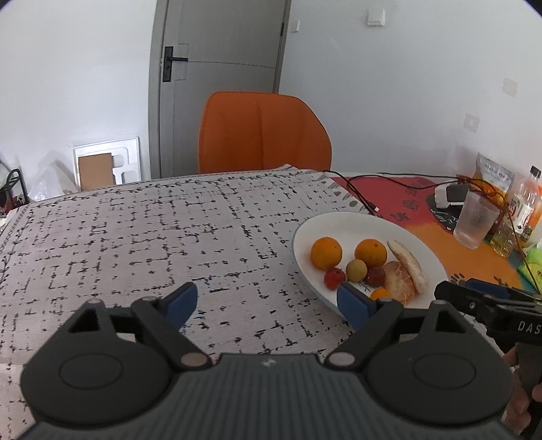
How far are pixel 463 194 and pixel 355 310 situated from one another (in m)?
0.64

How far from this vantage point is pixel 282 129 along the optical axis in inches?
32.19

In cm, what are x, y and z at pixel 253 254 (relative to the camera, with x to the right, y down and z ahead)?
(-1.9, 3.5, 31.5)

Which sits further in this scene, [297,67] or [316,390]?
[297,67]

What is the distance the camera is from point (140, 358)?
5.5cm

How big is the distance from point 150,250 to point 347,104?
115.4 centimetres

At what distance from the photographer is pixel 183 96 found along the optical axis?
1.39m

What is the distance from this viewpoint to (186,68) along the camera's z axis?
1.29m

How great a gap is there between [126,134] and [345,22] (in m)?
1.45

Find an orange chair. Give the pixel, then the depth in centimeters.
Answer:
(264,132), 80.3 centimeters

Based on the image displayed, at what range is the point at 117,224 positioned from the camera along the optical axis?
32.6cm

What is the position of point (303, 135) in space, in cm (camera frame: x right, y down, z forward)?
(11.9, -31.7, 83.6)

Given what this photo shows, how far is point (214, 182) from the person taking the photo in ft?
1.56

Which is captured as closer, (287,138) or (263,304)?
(263,304)

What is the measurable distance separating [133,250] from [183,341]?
26.2 centimetres

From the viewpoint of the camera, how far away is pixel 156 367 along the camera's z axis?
0.172 feet

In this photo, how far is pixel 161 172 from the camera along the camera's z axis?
160.8cm

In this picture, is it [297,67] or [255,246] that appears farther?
[297,67]

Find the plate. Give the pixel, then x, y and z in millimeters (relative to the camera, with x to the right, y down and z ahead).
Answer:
(305, 237), at (44, 13, 308)

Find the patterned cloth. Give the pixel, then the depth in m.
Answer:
(135, 230), 0.319 m

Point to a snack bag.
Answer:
[494, 176]
